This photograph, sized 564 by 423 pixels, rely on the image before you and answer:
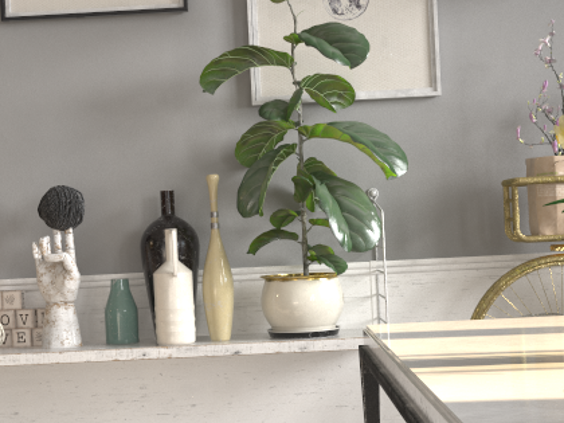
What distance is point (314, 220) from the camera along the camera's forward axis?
3.46 metres

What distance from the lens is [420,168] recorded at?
3.68m

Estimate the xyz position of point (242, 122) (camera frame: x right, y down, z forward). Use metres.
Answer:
(-0.12, -0.27, 3.68)

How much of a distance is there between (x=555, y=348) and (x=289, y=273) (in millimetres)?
1881

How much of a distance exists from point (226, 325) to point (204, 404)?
36 centimetres

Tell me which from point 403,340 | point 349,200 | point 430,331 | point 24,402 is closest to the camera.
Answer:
point 403,340

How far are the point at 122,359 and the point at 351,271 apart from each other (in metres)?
0.77

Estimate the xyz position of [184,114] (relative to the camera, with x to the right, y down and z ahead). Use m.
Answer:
(-0.30, -0.30, 3.68)

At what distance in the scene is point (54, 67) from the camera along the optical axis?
12.1 ft

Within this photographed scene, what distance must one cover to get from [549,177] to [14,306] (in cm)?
162

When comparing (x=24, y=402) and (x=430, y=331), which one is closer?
(x=430, y=331)

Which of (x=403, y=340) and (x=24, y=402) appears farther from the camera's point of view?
(x=24, y=402)

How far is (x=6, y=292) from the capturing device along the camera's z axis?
3.56m

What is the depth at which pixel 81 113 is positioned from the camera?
3675 mm

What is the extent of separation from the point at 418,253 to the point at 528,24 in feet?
2.54

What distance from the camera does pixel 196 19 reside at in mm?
3683

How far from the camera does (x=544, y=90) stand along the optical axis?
355 centimetres

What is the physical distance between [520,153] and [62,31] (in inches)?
57.6

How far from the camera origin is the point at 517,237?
11.3 ft

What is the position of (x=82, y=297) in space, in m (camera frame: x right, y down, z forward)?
(-0.62, 0.27, 3.67)

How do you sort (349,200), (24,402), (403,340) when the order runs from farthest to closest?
1. (24,402)
2. (349,200)
3. (403,340)

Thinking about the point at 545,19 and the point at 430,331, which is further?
the point at 545,19

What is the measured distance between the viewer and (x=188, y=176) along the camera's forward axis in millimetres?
3676
